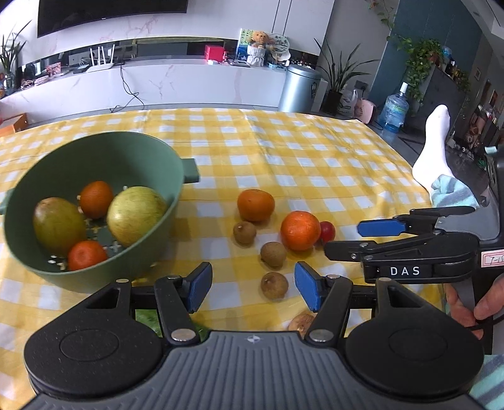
Query: Looking from the bottom of the picture upward, is the red tomato at (328, 231) seen later than the green colander?
Result: No.
Query: Which side of the green colander, left or right, should a spoon go if it must sit between the green colander and the red tomato at (328, 231) in the picture?
Result: Right.
Query: For someone looking through this camera's viewfinder, is the green colander on their right or left?
Result: Left.
